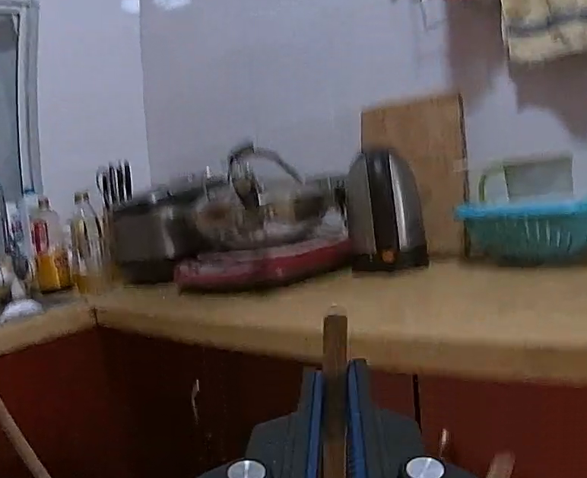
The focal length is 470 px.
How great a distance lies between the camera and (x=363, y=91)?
109.4cm

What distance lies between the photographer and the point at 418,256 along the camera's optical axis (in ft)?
2.685

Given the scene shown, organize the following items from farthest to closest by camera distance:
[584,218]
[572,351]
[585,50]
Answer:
[585,50], [584,218], [572,351]

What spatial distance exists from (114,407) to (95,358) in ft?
0.399

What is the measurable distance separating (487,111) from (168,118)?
1107mm

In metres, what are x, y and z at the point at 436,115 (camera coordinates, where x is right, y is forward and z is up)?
(0.307, 0.958, 0.272)

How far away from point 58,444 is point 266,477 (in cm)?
96.4

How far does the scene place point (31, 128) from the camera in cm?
139.5

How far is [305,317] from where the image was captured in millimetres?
605

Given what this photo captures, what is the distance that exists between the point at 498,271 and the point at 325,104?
2.174 ft

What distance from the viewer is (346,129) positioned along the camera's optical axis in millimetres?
1136

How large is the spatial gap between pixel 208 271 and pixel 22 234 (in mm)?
753

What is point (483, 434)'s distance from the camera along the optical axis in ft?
1.425

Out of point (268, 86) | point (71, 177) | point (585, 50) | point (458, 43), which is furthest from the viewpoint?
point (71, 177)

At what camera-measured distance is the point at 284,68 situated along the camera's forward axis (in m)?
1.237

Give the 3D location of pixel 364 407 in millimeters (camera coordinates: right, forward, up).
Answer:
(15, 97, -37)

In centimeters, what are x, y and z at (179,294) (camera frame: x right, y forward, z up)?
(-22.9, 91.4, -10.8)

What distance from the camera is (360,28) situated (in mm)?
1074

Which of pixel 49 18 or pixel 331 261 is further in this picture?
pixel 49 18

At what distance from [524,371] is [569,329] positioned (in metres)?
0.063

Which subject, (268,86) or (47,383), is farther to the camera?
(268,86)

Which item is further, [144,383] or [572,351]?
[144,383]

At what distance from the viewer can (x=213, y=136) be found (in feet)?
4.754
